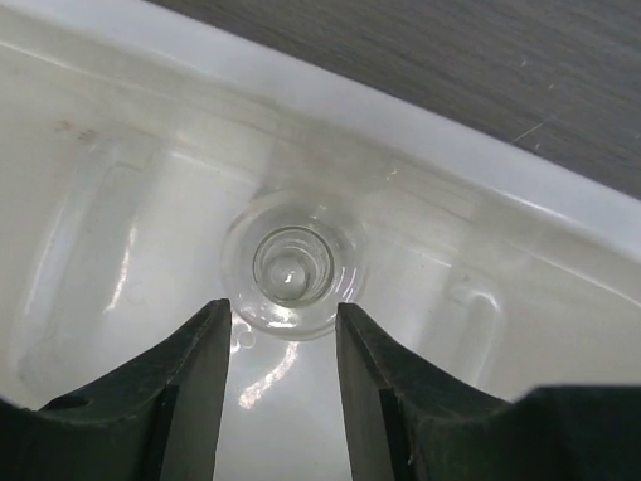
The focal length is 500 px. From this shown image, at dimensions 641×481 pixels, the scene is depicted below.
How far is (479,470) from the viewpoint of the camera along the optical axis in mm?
48

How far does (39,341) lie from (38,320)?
14 mm

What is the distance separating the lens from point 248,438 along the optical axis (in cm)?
30.4

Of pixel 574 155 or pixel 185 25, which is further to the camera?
pixel 574 155

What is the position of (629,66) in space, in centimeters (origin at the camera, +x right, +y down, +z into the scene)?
(17.8, -10.1, 29.8)

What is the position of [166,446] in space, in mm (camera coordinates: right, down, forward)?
(-23, 31, 72)

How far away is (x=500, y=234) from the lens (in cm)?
16.4

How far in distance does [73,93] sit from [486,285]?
0.246 m

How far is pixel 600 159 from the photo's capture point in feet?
0.982

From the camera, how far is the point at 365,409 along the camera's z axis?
0.094m

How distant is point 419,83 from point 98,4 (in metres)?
0.211

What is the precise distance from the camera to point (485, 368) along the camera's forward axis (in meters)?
0.302

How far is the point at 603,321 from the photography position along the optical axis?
0.665 ft

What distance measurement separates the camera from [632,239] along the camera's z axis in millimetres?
125

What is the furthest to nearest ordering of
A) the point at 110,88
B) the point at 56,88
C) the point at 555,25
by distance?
the point at 555,25 → the point at 56,88 → the point at 110,88

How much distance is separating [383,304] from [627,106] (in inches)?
7.18

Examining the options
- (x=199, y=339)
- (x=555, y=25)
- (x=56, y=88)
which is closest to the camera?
(x=199, y=339)

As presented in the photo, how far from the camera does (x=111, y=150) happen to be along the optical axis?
0.978 feet

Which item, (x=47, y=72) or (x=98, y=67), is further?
(x=47, y=72)

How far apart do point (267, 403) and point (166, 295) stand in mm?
92

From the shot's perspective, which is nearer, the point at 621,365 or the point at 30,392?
the point at 621,365

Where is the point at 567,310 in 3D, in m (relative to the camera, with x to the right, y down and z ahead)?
(0.112, 0.032, 0.230)
